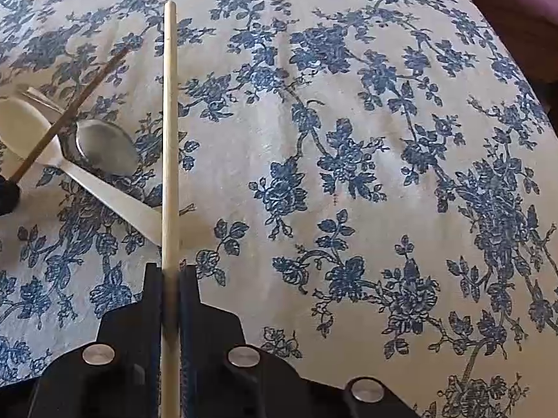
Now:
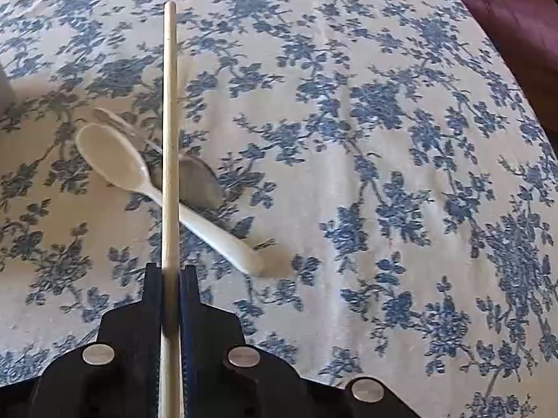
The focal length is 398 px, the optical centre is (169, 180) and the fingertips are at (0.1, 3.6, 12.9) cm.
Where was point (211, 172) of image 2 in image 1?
[127, 136]
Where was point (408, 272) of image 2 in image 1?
[358, 233]
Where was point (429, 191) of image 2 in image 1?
[383, 138]
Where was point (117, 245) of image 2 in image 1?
[26, 224]
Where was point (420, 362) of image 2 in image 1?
[376, 342]
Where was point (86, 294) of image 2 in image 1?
out of view
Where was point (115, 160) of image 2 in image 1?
[25, 134]
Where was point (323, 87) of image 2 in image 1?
[259, 36]
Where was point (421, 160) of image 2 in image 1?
[373, 104]
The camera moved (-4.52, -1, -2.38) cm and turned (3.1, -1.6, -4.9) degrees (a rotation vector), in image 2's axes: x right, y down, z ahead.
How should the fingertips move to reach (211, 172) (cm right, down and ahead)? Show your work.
Same point in image 1: (127, 136)
Lens distortion: small
Without the rotation = (127, 136) rotated by (-3.1, 1.6, 4.9) degrees = (141, 155)
Parallax in x = 141 - 211 = -70 px
Pixels from centre = 141 - 169 = -28 px
Depth = (focal length * move right - pixels from centre * move ahead) / parallax = (398 * (-4.52) - (-28) * (-2.38)) / (-70) = (-1798.96 - 66.64) / (-70) = -1865.6 / (-70) = 26.7 cm
Right of the camera = (x - centre x) * depth / focal length = (211 - 169) * 26.7 / 398 = 2.8 cm
Down from the camera = (y - centre y) * depth / focal length = (172 - 180) * 26.7 / 398 = -0.5 cm
Offset = (right, down, depth) - fingertips = (2.8, -0.5, 26.7) - (0.1, 3.6, 12.9) = (2.7, -4.1, 13.8) cm
Between the fingers? no
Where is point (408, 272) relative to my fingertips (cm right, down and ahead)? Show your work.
Same point in image 1: (358, 233)
Lens distortion: too large to triangulate
Depth by eye ≈ 20.1 cm
Right of the camera ≈ 14.2 cm
Down from the camera ≈ 5.5 cm
Offset = (right, down, depth) - fingertips = (14.2, 5.5, 20.1) - (0.1, 3.6, 12.9) = (14.1, 1.9, 7.2) cm
Between the fingers? no
